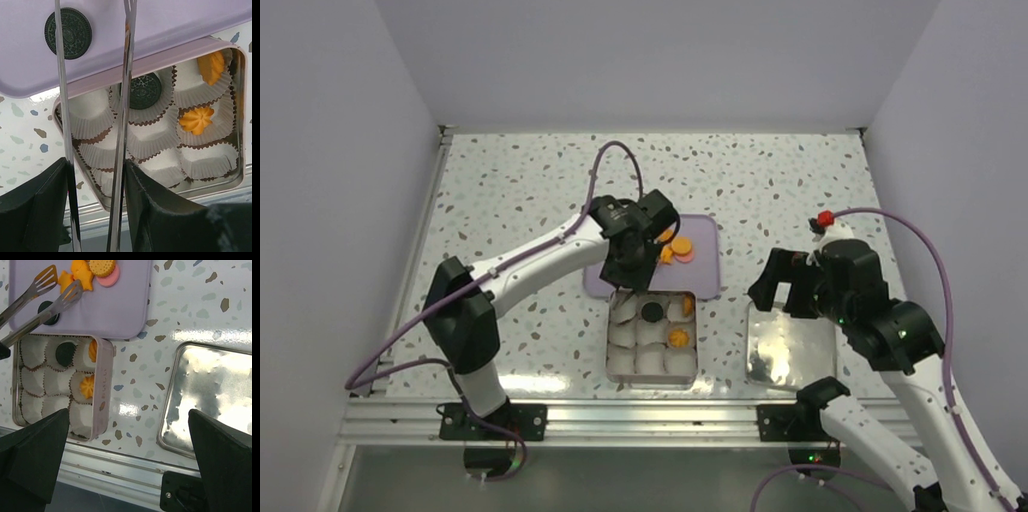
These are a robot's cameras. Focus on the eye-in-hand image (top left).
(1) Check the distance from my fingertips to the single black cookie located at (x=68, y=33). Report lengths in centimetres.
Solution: 12.8cm
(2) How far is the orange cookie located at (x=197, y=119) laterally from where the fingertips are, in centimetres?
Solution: right: 11.4cm
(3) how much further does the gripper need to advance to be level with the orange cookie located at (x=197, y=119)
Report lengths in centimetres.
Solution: 8.5cm
